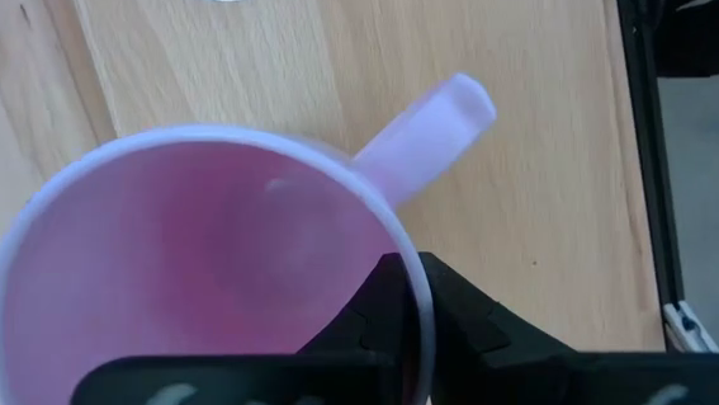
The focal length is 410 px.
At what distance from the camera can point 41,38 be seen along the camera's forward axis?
0.958ft

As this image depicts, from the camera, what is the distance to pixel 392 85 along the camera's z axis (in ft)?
0.517

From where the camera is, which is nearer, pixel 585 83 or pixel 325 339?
pixel 325 339

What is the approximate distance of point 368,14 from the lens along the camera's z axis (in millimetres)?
153

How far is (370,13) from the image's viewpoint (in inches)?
6.03

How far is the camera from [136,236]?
117mm

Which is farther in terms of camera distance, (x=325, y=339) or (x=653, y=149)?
(x=653, y=149)

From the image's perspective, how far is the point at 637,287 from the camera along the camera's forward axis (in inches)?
12.96

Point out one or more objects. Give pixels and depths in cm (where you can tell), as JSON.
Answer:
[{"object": "pink-purple mug", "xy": [200, 285], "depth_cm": 14.1}, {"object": "handle", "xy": [429, 128]}]

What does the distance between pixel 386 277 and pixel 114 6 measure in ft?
0.475

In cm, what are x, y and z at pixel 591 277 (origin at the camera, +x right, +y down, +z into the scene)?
(9.9, 3.2, 17.2)

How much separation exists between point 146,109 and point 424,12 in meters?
0.112

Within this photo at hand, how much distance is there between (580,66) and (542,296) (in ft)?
0.311

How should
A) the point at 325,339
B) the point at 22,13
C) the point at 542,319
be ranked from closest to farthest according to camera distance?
the point at 325,339 < the point at 542,319 < the point at 22,13

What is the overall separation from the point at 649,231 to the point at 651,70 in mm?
125

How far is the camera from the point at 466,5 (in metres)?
0.153

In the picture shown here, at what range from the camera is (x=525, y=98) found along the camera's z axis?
0.523ft

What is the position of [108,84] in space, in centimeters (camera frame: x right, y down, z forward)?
(-9.5, -4.5, 15.6)
